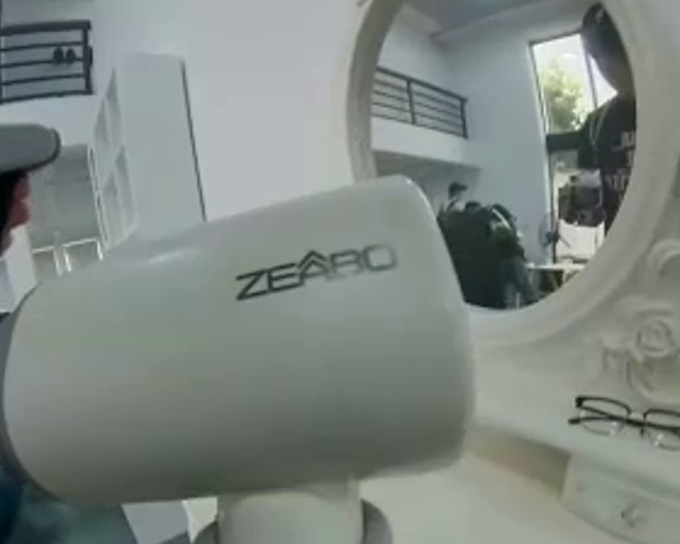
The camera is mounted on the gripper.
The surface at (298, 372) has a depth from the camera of 59 millimetres.
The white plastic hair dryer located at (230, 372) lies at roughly 60 millimetres from the camera.
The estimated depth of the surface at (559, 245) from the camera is 475 millimetres.
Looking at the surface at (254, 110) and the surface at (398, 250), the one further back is the surface at (254, 110).
